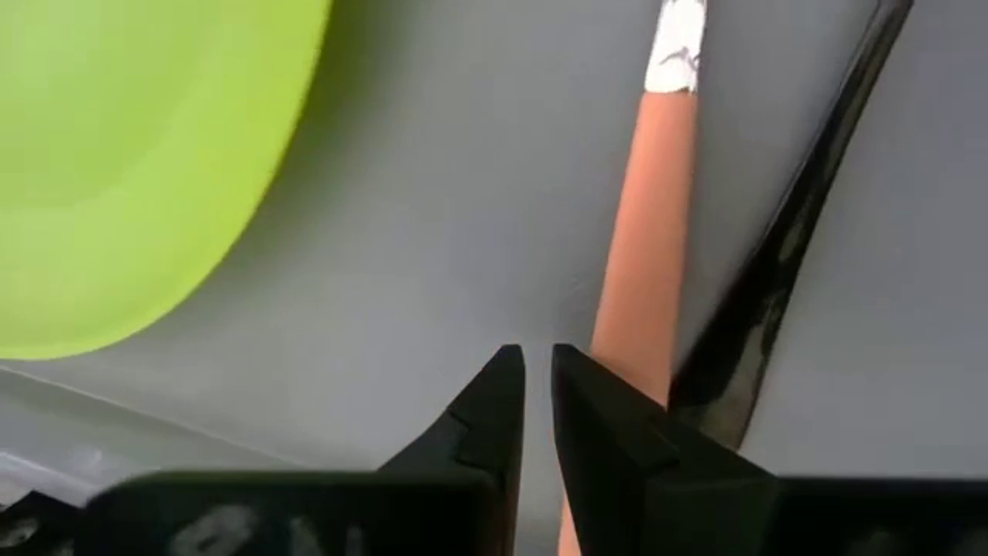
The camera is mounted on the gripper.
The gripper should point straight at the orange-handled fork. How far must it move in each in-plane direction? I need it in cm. Right: 1.8 centimetres, up: 3.2 centimetres
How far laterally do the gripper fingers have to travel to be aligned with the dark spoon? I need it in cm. Right: 4.6 centimetres
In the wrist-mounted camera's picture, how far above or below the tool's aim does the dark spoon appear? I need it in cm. Up: 3.7 centimetres
